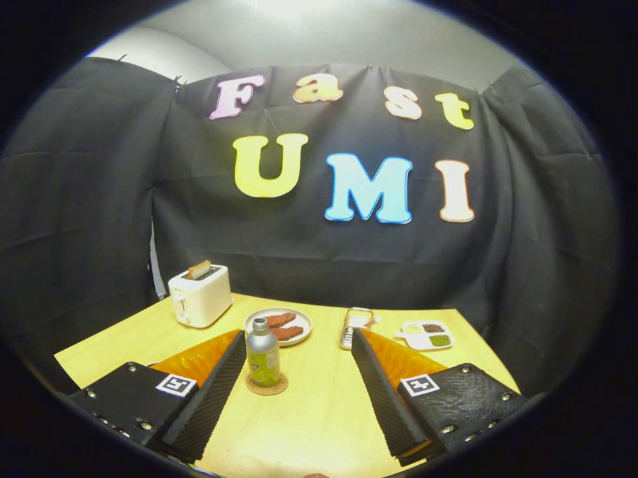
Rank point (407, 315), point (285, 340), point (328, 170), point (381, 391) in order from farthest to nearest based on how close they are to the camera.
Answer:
point (328, 170) > point (407, 315) > point (285, 340) > point (381, 391)

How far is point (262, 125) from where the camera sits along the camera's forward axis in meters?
0.798

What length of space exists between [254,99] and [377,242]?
0.921 metres

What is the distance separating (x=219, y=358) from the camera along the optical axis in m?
0.091

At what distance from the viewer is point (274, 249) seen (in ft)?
2.764

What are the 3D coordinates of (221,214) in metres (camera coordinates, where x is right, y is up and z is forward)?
(-0.417, 0.127, 0.867)

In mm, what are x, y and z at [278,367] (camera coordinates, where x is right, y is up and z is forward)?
(-68, -264, 321)

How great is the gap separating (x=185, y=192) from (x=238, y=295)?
0.626 m

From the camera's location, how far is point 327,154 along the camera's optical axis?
0.771 m

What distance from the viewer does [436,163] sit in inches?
27.78

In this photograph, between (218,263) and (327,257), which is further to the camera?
(218,263)

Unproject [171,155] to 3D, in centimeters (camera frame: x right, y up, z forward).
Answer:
(-77.4, 53.2, 88.4)

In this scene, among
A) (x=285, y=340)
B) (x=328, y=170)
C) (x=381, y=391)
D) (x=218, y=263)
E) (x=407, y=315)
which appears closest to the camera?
(x=381, y=391)

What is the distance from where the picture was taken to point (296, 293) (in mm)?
846

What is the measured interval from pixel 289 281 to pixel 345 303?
24.6 cm

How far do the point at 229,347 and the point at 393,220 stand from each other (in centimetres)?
74.3

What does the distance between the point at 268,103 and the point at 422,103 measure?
0.681 meters

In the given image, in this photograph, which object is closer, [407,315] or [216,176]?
[407,315]

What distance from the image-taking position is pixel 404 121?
0.706 meters

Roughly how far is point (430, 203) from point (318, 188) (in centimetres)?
42.3

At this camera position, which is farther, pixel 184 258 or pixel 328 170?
pixel 184 258

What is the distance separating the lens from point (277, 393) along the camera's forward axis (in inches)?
12.59

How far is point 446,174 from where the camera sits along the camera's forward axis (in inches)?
27.68
